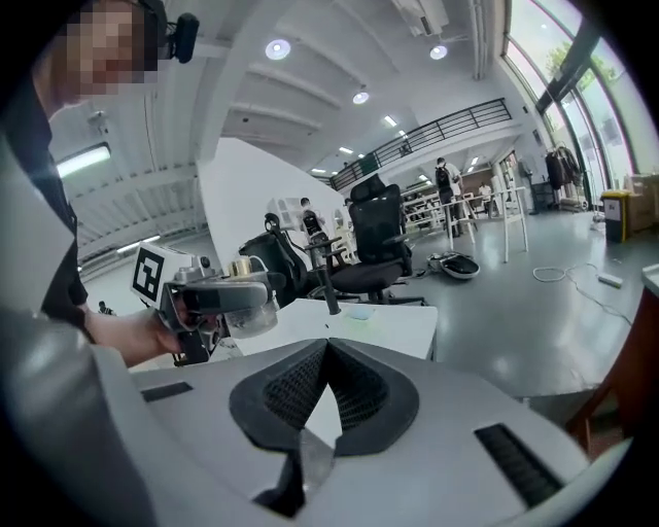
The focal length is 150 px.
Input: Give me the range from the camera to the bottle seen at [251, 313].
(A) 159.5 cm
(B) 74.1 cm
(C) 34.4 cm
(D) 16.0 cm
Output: D
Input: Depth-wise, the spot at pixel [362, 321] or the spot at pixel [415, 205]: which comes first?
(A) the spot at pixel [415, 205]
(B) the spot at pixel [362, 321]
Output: B
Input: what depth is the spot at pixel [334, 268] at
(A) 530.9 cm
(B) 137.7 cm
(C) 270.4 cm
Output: B
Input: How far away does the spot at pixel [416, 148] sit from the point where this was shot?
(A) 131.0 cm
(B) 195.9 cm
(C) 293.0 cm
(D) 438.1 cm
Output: D
